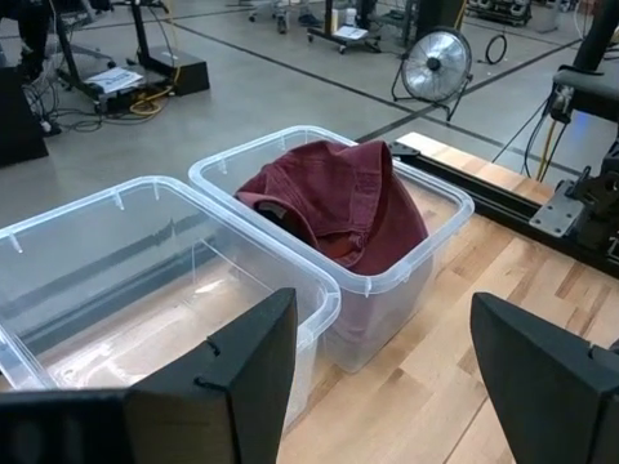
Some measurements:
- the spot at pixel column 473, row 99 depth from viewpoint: 327.1 cm
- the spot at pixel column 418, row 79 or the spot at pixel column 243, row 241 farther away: the spot at pixel column 418, row 79
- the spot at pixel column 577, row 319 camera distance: 48.5 cm
